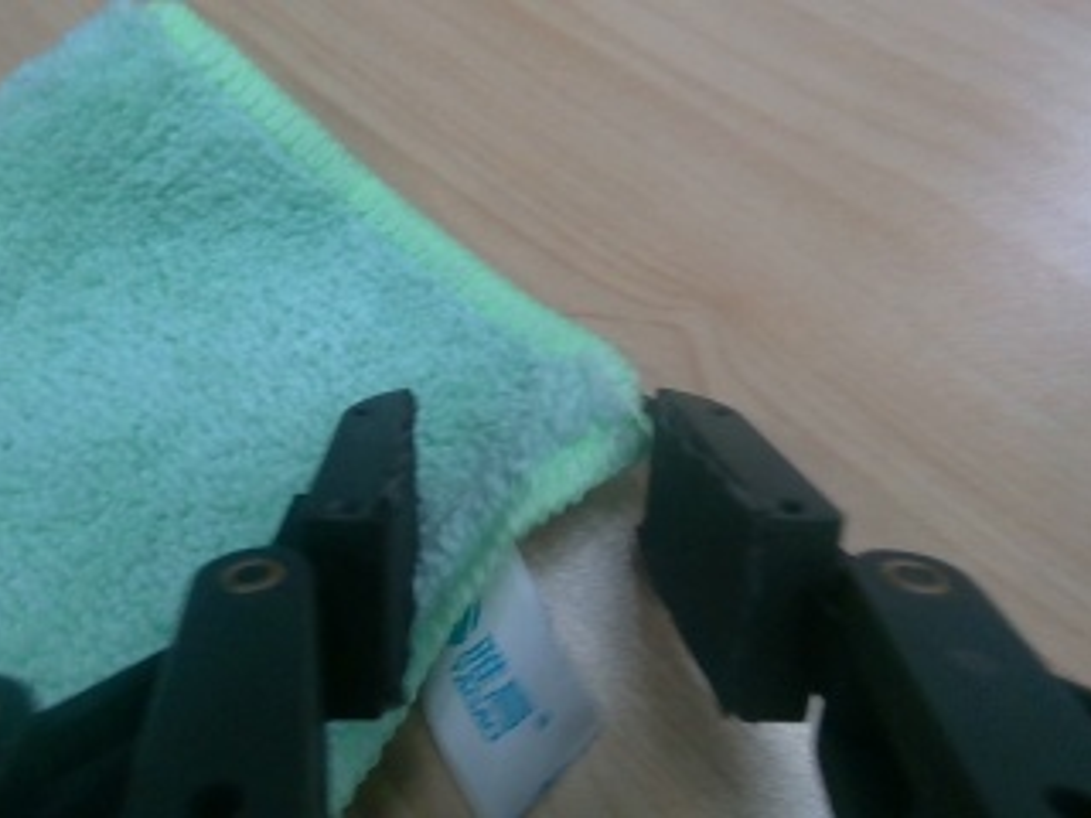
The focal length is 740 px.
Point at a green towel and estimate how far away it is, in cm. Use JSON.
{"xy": [69, 342], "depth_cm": 10.8}
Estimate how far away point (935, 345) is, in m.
0.12
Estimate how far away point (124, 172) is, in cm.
11.8
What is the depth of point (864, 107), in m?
0.14
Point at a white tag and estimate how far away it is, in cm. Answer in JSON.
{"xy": [509, 700], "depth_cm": 8.6}
